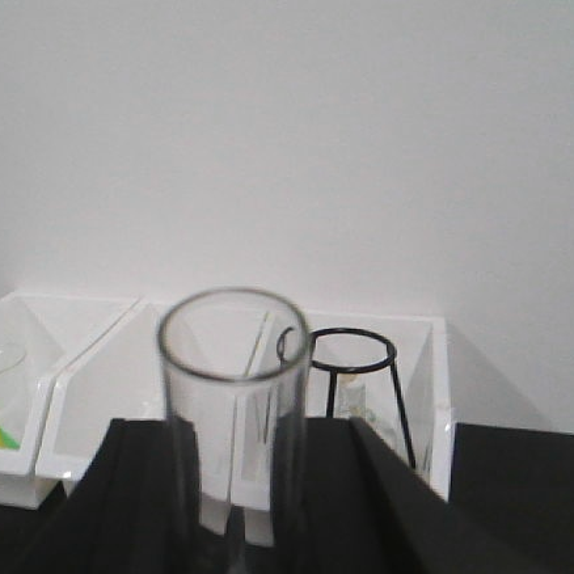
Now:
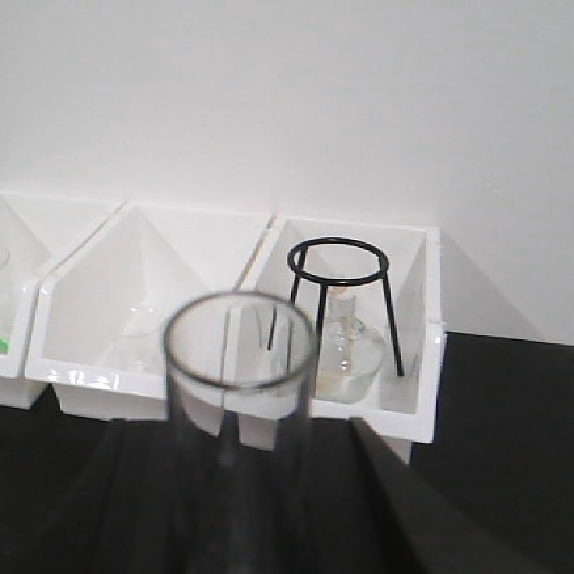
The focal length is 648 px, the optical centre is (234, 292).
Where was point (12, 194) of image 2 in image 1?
[29, 295]
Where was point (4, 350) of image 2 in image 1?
[16, 447]
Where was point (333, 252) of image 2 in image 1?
[342, 343]
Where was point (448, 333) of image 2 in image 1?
[459, 424]
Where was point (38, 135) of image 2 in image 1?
[56, 239]
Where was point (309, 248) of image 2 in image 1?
[318, 338]
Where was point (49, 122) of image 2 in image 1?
[67, 227]
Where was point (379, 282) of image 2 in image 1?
[387, 370]
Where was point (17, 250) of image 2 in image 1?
[32, 350]
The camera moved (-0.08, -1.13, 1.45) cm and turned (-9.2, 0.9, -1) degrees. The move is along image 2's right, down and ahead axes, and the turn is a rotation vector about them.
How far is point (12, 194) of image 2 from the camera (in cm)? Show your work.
Same point in image 1: (29, 295)
Lens distortion: small
Without the rotation = (29, 295) rotated by (9.2, -0.9, 1) degrees = (16, 186)
Parallax in y = 186 − 194 = -8 px, too small to triangulate
Estimated depth ≈ 70.7 cm
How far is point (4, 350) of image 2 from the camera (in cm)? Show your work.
Same point in image 1: (16, 447)
Lens distortion: small
Without the rotation = (16, 447) rotated by (9.2, -0.9, 1) degrees = (8, 337)
Parallax in y = 337 − 350 = -13 px
Pixels from centre = 337 − 292 = 45 px
Depth = (focal length × move down − pixels from centre × move ahead) ÷ parallax = (648 × (-1.13) − 45 × 1.45) ÷ (-13) = (-732.24 − 65.25) ÷ (-13) = -797.49 ÷ (-13) = 61.3 cm
